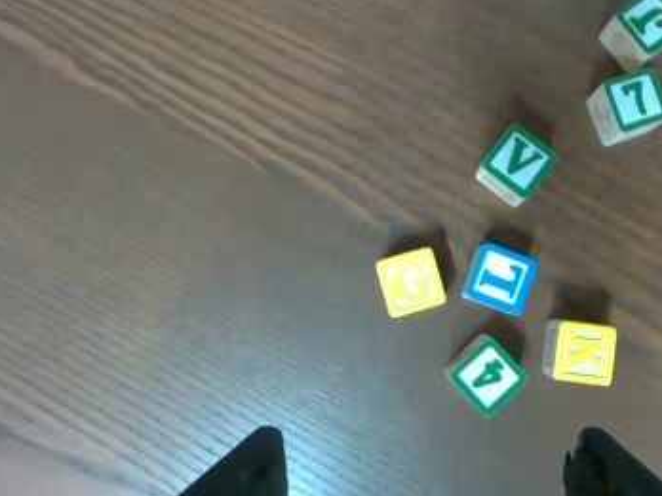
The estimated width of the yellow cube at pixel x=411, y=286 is 3cm.
